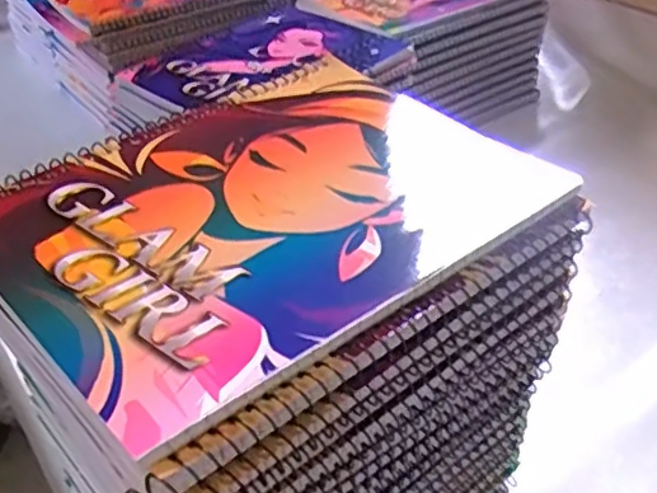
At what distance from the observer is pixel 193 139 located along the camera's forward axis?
0.31 metres

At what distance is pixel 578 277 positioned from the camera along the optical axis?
55.3 cm

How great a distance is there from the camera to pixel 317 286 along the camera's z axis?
0.787 ft

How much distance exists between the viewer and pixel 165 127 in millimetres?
321

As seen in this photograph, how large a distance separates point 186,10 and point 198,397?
556mm

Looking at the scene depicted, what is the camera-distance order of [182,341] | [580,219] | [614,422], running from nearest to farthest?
1. [182,341]
2. [580,219]
3. [614,422]

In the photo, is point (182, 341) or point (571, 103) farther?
point (571, 103)

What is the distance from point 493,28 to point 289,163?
0.47m

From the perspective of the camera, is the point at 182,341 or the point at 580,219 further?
the point at 580,219

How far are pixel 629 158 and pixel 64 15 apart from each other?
54.0 centimetres

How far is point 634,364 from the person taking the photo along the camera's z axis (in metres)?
0.50

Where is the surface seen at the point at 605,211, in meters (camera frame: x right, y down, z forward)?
(0.232, -0.029, 0.624)

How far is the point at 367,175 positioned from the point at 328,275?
0.216ft

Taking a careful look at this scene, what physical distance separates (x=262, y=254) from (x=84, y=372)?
7.4cm

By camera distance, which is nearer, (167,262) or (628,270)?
(167,262)

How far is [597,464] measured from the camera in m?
0.43

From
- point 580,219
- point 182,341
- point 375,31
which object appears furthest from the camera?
point 375,31

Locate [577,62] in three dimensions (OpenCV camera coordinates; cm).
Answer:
(28.2, -20.8, 84.5)

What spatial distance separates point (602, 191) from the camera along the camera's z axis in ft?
2.12

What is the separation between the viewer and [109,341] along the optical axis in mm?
220

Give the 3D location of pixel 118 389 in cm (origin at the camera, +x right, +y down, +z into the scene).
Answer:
(-5.9, 4.0, 20.4)

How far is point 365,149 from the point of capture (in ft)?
1.02
